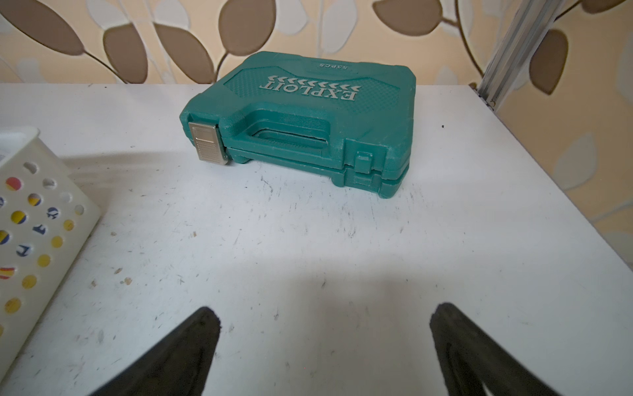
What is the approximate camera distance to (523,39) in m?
0.34

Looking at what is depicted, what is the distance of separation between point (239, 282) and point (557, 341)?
0.23 metres

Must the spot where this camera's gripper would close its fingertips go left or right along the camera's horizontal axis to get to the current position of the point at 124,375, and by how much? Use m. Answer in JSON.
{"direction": "left", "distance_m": 0.073}

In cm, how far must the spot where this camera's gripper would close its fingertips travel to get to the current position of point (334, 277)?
8.4

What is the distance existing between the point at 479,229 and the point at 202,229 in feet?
0.84

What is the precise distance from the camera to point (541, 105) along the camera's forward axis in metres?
0.33

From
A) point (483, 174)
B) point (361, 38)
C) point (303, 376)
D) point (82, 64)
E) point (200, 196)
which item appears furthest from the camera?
point (82, 64)

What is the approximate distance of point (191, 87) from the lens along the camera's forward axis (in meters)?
0.38

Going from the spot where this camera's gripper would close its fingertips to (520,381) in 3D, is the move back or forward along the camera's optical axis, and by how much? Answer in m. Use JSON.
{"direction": "back", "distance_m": 0.034}

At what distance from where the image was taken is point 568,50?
0.29m

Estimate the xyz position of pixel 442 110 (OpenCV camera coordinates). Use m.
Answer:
(0.188, -0.121, 0.341)

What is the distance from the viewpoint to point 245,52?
0.37 meters

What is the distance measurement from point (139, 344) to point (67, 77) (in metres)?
0.52

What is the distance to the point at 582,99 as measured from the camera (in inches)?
10.93

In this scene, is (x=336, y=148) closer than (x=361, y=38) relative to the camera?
Yes

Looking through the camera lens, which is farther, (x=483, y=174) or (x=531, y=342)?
(x=483, y=174)

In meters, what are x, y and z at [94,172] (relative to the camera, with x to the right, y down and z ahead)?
(-0.258, -0.024, 0.252)

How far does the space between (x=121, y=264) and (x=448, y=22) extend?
0.50 meters

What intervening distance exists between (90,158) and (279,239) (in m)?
0.26

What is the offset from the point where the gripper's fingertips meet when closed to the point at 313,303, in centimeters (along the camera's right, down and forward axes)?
(-0.6, 2.5, 7.0)

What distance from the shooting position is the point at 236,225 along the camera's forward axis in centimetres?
20.8

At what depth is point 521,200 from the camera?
22.9cm

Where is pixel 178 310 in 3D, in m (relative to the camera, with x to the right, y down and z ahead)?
(-0.104, 0.079, 0.162)

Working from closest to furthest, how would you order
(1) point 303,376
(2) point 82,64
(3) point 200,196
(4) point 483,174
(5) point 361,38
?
(1) point 303,376 → (3) point 200,196 → (4) point 483,174 → (5) point 361,38 → (2) point 82,64

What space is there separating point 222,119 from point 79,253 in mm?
162

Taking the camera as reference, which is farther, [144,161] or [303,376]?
[144,161]

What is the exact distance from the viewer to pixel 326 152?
0.21 meters
